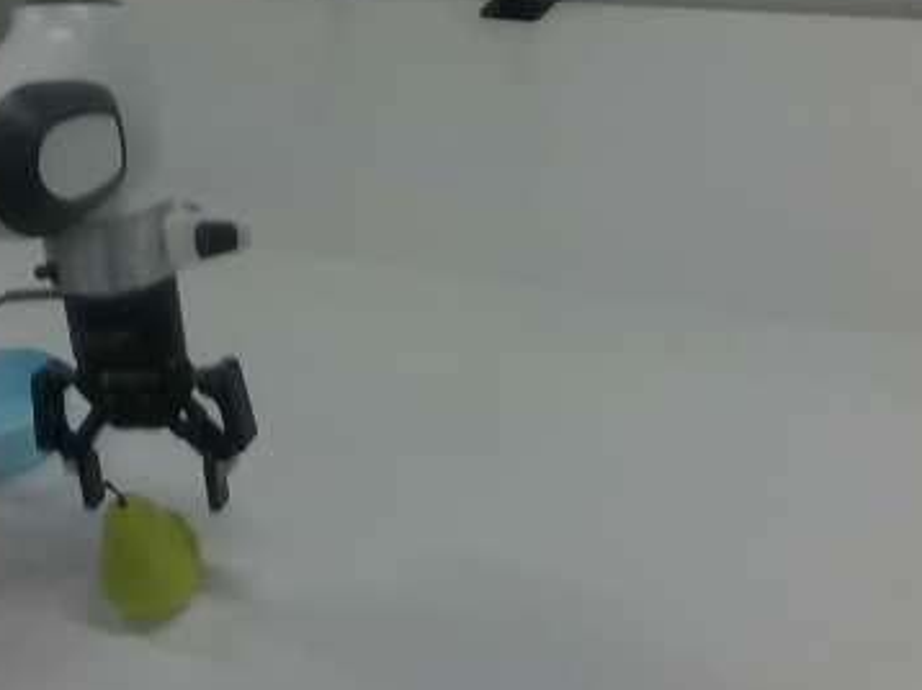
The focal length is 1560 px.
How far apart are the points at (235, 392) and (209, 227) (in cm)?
11.0
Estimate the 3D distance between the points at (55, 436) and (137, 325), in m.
0.121
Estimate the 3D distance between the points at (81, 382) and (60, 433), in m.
0.054
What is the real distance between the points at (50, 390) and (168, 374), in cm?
8.7
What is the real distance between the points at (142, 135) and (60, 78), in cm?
7.6
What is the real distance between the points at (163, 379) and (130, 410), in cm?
3.5
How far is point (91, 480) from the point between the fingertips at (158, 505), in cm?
4.9
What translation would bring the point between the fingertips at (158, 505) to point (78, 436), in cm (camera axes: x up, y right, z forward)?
4.8, -5.2, -1.7
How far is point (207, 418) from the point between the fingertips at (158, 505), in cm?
7.5
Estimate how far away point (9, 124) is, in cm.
85.4
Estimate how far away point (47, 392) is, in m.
1.041
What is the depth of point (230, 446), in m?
1.014
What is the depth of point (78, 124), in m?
0.882
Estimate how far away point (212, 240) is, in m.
0.998
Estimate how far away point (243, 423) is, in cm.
102.8
